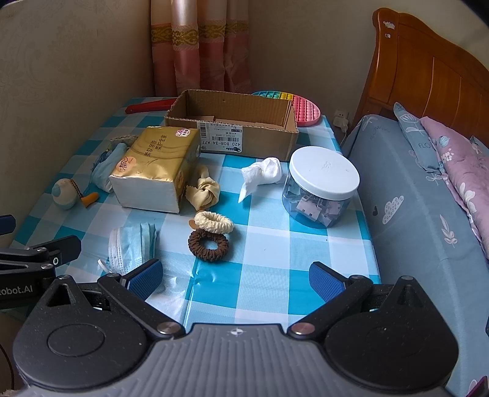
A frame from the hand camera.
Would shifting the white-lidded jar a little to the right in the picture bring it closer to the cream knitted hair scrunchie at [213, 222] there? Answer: No
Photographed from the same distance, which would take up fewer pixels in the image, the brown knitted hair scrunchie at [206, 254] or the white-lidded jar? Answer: The brown knitted hair scrunchie
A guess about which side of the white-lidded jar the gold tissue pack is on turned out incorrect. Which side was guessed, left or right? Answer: Right
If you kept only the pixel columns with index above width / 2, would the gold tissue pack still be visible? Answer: No
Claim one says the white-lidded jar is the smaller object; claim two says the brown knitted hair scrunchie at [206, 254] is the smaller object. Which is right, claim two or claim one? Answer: Claim two
